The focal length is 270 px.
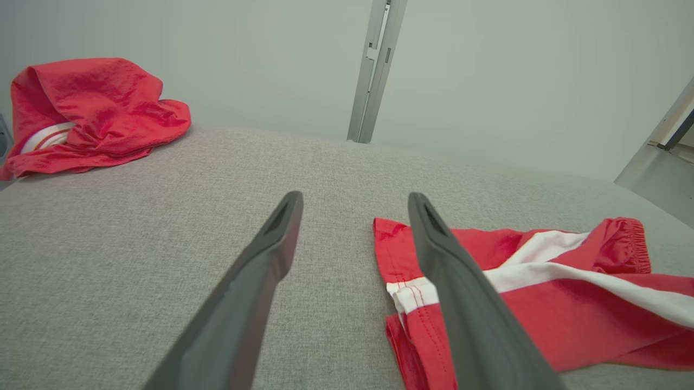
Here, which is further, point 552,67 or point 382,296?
point 552,67

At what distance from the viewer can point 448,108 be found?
751 millimetres

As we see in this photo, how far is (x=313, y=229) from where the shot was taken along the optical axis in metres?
0.257

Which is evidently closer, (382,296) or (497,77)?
(382,296)

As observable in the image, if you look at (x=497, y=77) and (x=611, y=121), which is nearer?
(x=497, y=77)

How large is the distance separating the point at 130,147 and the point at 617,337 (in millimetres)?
505

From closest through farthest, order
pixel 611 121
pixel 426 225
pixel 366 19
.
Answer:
pixel 426 225, pixel 366 19, pixel 611 121

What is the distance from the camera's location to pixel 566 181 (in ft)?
1.641

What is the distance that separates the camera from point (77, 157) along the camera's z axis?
28.4cm

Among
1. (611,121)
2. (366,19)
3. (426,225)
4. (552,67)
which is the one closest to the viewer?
(426,225)

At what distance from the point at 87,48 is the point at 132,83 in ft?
1.544

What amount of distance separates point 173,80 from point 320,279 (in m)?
0.706

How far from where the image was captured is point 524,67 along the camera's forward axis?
0.699m

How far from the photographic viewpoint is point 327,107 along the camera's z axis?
73.2cm

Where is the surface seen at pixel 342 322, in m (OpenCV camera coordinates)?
(-0.002, 0.099, 0.192)

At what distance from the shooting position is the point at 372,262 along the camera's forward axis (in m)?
0.237

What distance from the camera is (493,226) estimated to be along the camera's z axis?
311 millimetres

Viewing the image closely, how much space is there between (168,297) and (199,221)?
7.5cm

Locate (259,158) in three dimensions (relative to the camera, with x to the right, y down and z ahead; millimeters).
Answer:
(-114, -37, 350)

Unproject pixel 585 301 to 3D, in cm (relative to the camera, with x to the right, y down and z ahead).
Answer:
(18.8, 9.1, 20.0)

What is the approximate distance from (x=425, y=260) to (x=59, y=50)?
3.140 ft

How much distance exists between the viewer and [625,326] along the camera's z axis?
0.198 meters

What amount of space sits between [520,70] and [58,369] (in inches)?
37.44
